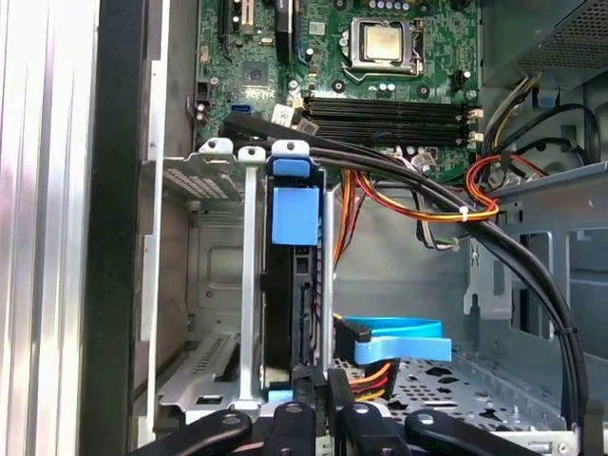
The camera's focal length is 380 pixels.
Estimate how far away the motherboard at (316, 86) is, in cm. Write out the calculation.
Physical span ~ 24.2 cm
Endpoints: (197, 84), (477, 91)
Span in pixels = sqrt((477 - 197)**2 + (91 - 84)**2) = 280 px
Depth = focal length * physical span / span in pixels = 380 * 24.2 / 280 = 32.8 cm
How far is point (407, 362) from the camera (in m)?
0.306
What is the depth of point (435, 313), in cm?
33.5
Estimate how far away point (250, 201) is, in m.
0.176
